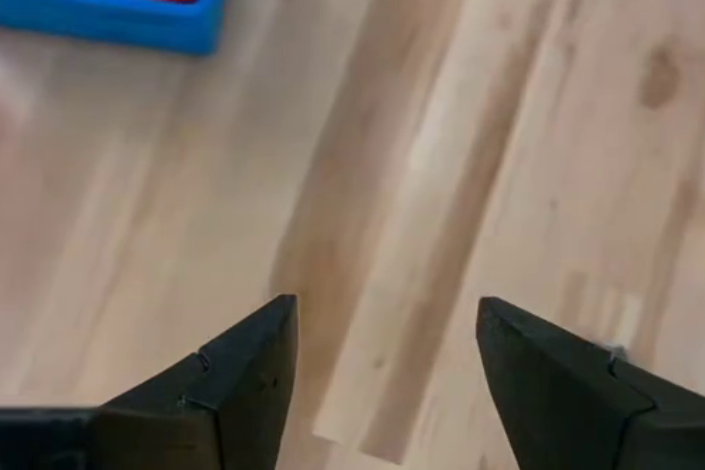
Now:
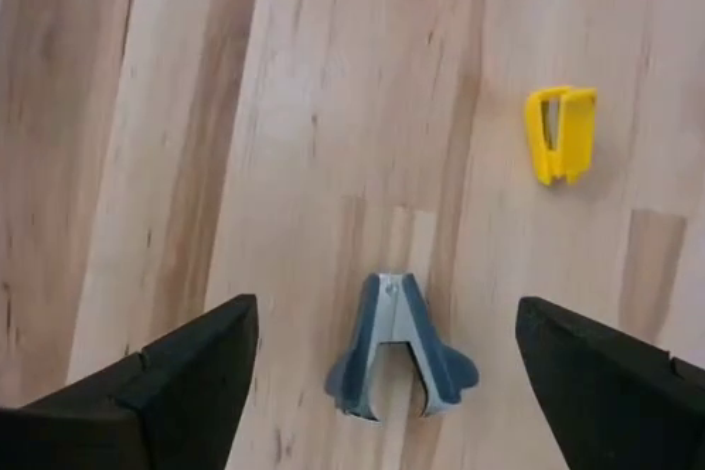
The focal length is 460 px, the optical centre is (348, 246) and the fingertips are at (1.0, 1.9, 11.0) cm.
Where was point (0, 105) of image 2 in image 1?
[325, 160]
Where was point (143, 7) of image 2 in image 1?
[437, 99]
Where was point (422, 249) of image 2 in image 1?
[628, 326]
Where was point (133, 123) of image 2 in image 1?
[416, 185]
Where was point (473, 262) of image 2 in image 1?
[672, 346]
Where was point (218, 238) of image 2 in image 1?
[464, 286]
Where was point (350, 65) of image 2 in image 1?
[588, 165]
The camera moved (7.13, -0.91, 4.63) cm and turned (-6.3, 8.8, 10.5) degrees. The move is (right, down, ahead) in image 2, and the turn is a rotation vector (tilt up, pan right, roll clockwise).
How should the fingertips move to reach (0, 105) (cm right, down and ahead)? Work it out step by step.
Same point in image 1: (325, 160)
Lens distortion: small
With the camera's turn undone = (325, 160) rotated by (6.3, -8.8, -10.5) degrees = (231, 117)
Disparity in x = 231 − 0 = 231 px
Pixels from centre = 231 − 348 = -117 px
Depth = (focal length × move right − pixels from centre × move ahead) / disparity = (460 × 7.13 − (-117) × 4.63) / 231 = (3279.8 − (-541.71)) / 231 = 3821.51 / 231 = 16.5 cm
Right of the camera ≈ -12.7 cm
Down from the camera ≈ -5.1 cm
From the fingertips = (right, down, depth) − fingertips = (-12.7, -5.1, 16.5) − (1.0, 1.9, 11.0) = (-13.7, -7.0, 5.5) cm
Would the fingertips close on that exact spot? no
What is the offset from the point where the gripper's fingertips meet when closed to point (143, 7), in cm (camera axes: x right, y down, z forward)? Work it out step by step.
Same point in image 1: (437, 99)
Lens distortion: small
With the camera's turn undone = (437, 99) rotated by (6.3, -8.8, -10.5) degrees = (334, 36)
Disparity in x = 334 − 143 = 191 px
Pixels from centre = 334 − 348 = -14 px
Depth = (focal length × move right − pixels from centre × move ahead) / disparity = (460 × 7.13 − (-14) × 4.63) / 191 = (3279.8 − (-64.82)) / 191 = 3344.62 / 191 = 17.5 cm
Right of the camera = (x − centre x) × depth / focal length = (143 − 348) × 17.5 / 460 = -7.8 cm
Down from the camera = (y − centre y) × depth / focal length = (7 − 246) × 17.5 / 460 = -9.1 cm
From the fingertips = (right, down, depth) − fingertips = (-7.8, -9.1, 17.5) − (1.0, 1.9, 11.0) = (-8.8, -11.0, 6.5) cm
Would the fingertips close on that exact spot? no
